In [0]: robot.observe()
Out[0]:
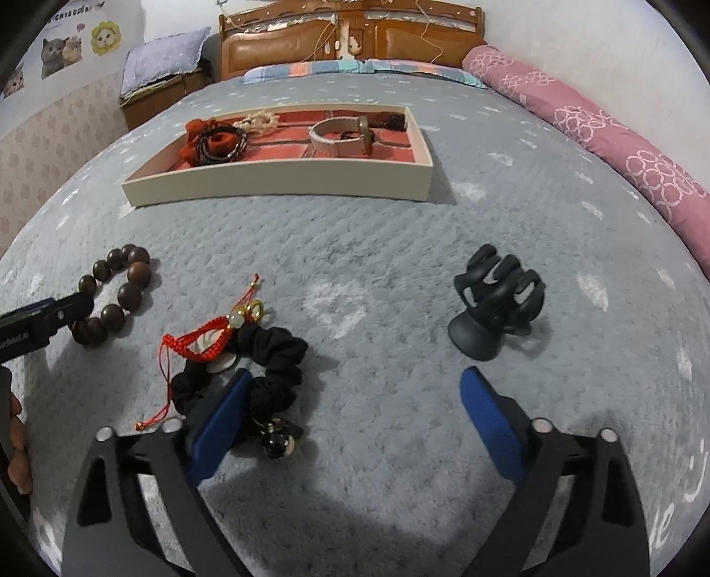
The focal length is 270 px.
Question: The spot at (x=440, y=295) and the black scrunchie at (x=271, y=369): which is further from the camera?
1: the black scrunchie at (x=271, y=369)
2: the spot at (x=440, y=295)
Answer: 2: the spot at (x=440, y=295)

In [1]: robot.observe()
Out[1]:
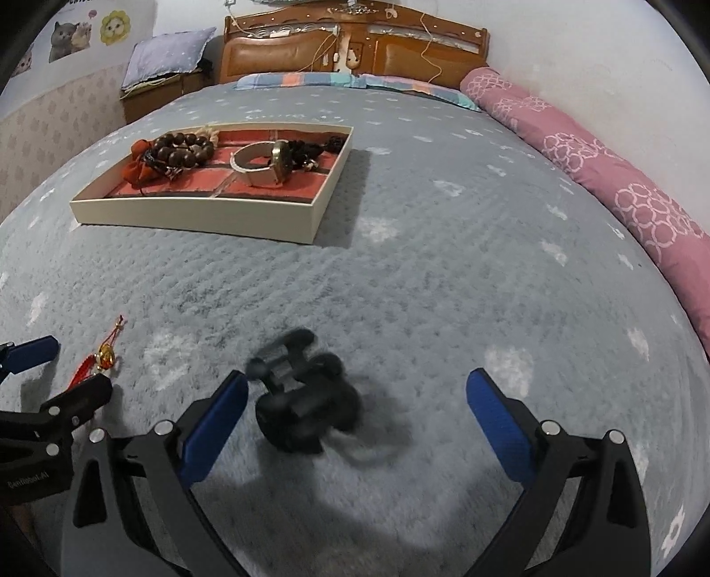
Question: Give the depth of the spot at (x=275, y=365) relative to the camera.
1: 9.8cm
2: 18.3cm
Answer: 1: 9.8cm

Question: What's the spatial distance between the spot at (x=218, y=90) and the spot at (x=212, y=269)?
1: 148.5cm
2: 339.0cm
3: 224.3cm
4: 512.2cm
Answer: 1: 148.5cm

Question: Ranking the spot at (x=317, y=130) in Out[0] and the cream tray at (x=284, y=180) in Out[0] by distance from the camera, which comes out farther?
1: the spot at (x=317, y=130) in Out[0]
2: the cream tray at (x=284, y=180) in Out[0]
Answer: 1: the spot at (x=317, y=130) in Out[0]

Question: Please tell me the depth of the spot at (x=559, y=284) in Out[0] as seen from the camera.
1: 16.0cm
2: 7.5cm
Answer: 1: 16.0cm

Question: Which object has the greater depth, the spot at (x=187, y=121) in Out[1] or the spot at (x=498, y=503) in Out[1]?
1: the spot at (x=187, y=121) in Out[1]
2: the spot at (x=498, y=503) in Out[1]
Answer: 1: the spot at (x=187, y=121) in Out[1]

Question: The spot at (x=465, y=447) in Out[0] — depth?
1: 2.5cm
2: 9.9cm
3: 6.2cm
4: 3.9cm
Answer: 2: 9.9cm

